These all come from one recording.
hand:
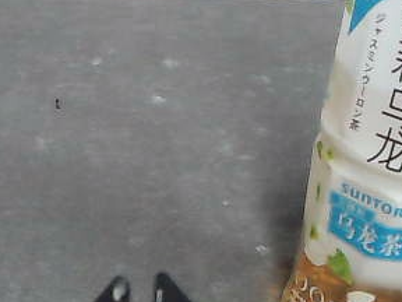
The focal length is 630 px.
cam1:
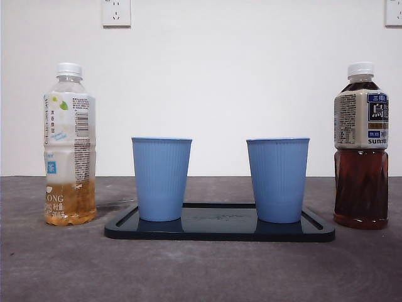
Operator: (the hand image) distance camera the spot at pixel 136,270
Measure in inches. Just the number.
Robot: 12.5
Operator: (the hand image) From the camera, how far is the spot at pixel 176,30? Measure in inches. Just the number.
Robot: 24.1
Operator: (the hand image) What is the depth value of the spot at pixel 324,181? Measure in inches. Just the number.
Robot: 9.5
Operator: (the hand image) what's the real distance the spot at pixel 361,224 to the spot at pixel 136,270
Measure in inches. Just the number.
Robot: 5.0
